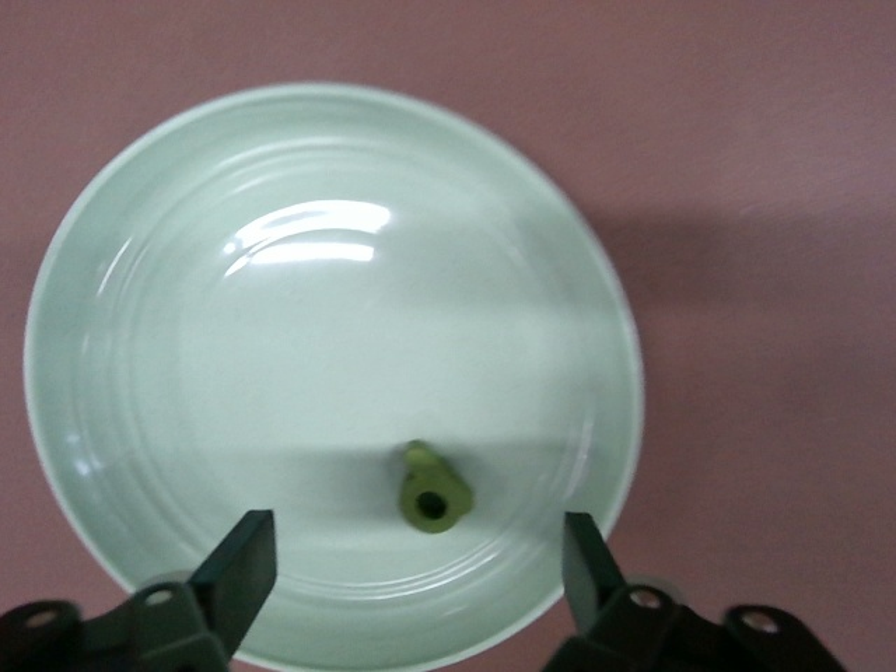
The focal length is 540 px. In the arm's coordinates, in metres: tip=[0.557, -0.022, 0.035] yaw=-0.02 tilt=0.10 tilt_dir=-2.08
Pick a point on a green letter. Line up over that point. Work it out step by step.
Green letter: at (430, 492)
Going straight down, the gripper lands at: (428, 498)
Error right in the image: about 0.001 m
Error up in the image: about 0.001 m
Image right, in the arm's axes = (cos(yaw), sin(yaw)) = (cos(-0.02), sin(-0.02)) = (1.000, -0.020)
Image up, in the arm's axes = (-sin(yaw), cos(yaw)) = (0.020, 1.000)
Move = error right * image right + error up * image up = 0.001 * (1.000, -0.020) + 0.001 * (0.020, 1.000) = (0.001, 0.001) m
Target = tip + move = (0.557, -0.022) + (0.001, 0.001) = (0.558, -0.021) m
Length of the move = sqrt(0.001^2 + 0.001^2) = 0.001 m
Lined up before the move (within 0.02 m)? 0.001 < 0.02, so yes
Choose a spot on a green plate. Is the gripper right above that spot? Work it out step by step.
Green plate: at (168, 280)
Going straight down, the gripper lands at: (428, 498)
Error right in the image: about -0.089 m
Error up in the image: about 0.080 m
Image right, in the arm's axes = (cos(yaw), sin(yaw)) = (cos(-0.02), sin(-0.02)) = (1.000, -0.020)
Image up, in the arm's axes = (-sin(yaw), cos(yaw)) = (0.020, 1.000)
Move = error right * image right + error up * image up = -0.089 * (1.000, -0.020) + 0.080 * (0.020, 1.000) = (-0.087, 0.082) m
Target = tip + move = (0.557, -0.022) + (-0.087, 0.082) = (0.470, 0.060) m
Length of the move = sqrt((-0.087)^2 + 0.082^2) = 0.120 m
Lined up (within 0.02 m)? 0.120 >= 0.02, so no
